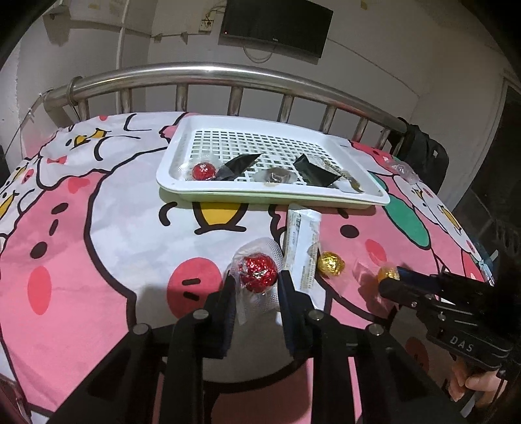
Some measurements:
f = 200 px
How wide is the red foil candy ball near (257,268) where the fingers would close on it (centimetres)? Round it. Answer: I'd estimate 2 cm.
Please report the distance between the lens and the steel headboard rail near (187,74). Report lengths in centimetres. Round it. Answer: Maybe 34 cm.
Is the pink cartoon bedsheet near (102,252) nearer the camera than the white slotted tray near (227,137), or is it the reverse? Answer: The pink cartoon bedsheet is closer.
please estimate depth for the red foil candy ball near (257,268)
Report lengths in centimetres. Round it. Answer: Roughly 12 cm from the viewpoint.
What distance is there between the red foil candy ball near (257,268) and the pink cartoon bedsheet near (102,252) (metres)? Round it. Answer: It's about 0.14 m.
